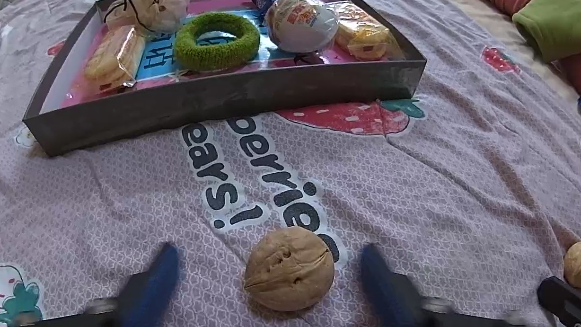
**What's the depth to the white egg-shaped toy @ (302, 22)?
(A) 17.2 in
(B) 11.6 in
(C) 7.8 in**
C

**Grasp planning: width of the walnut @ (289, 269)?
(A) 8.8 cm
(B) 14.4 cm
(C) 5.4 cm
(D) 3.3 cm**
D

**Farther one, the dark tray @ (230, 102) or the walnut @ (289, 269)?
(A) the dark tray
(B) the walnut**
A

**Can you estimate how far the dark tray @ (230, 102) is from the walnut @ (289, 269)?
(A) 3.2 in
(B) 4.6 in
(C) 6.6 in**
B

